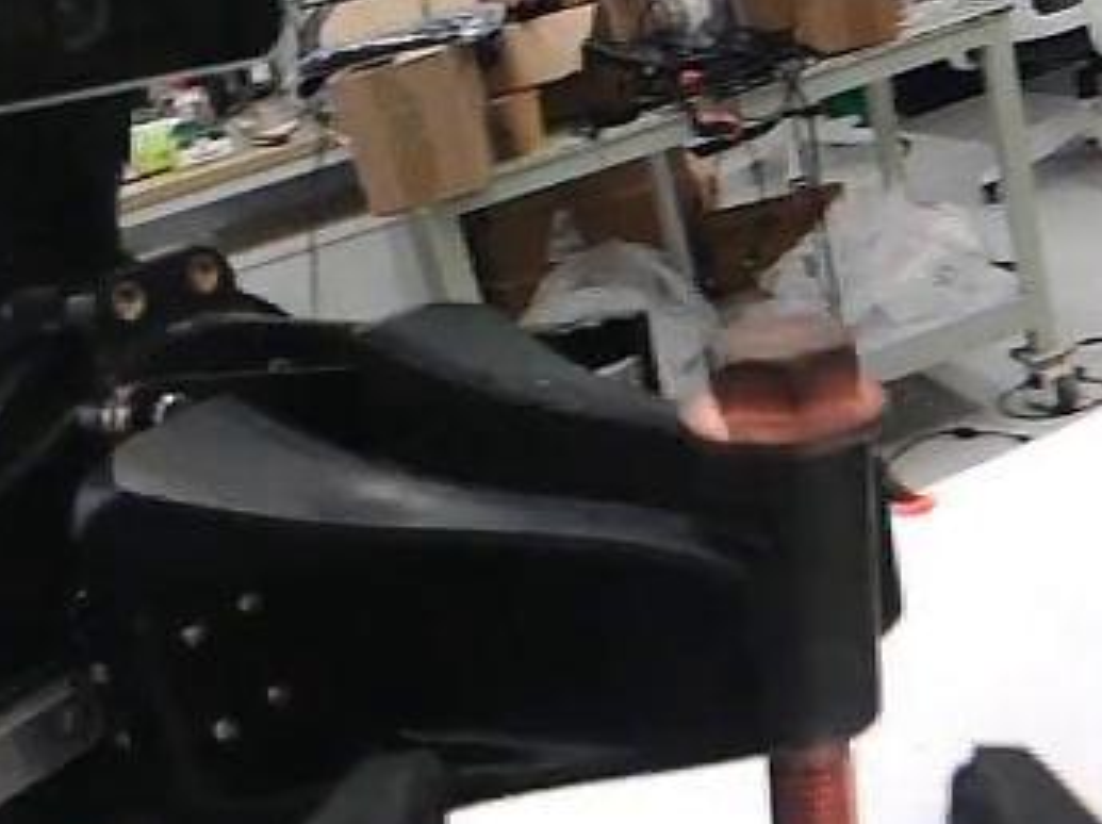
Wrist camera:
The estimated width of the brown cardboard box at x=410, y=110 is 0.19 m.
